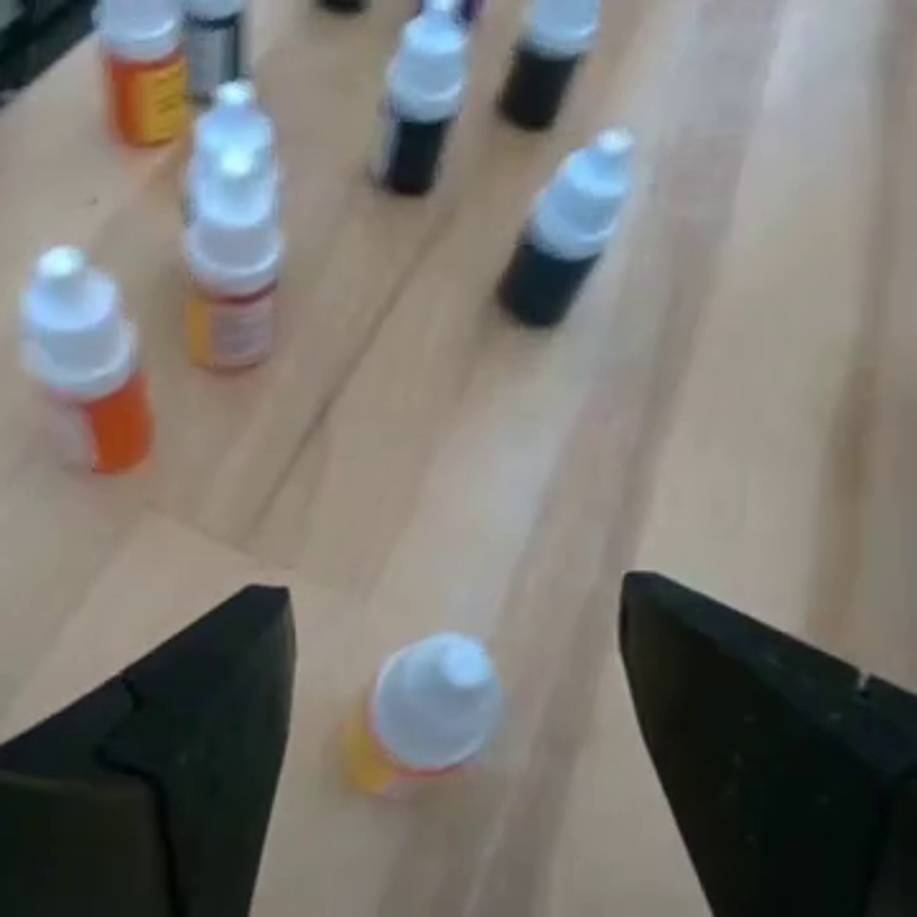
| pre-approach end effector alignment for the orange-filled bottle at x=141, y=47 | left by 0.066 m / up by 0.077 m |
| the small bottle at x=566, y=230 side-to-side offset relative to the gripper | right by 0.028 m |
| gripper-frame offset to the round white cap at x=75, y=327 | left by 0.060 m / up by 0.029 m / forward by 0.036 m |
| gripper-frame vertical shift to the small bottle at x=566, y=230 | up by 0.039 m |
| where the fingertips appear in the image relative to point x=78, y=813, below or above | above |
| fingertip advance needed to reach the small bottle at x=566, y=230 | 0.087 m |
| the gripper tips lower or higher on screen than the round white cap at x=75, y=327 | lower |
